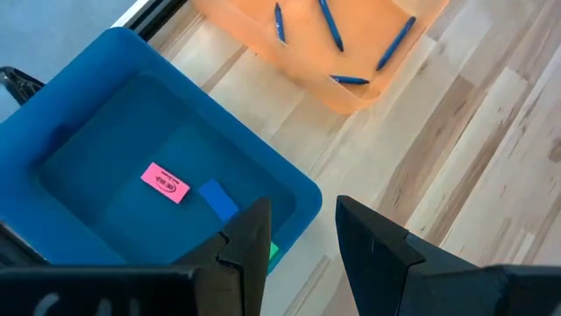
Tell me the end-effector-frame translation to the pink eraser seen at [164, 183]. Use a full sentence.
The hand-frame displacement from the fingertips to the pink eraser seen at [164, 183] is 5.3 in left, 2.7 in down and 6.7 in forward.
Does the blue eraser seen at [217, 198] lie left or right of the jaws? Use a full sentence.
The blue eraser seen at [217, 198] is positioned to the gripper's left.
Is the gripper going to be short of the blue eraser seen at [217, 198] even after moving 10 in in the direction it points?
no
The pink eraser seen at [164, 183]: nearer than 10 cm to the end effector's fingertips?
no
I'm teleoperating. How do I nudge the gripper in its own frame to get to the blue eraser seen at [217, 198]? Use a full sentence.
The fingertips will meet the blue eraser seen at [217, 198] after a gripper-frame move of 3.1 in left, 3.3 in down and 6.7 in forward.
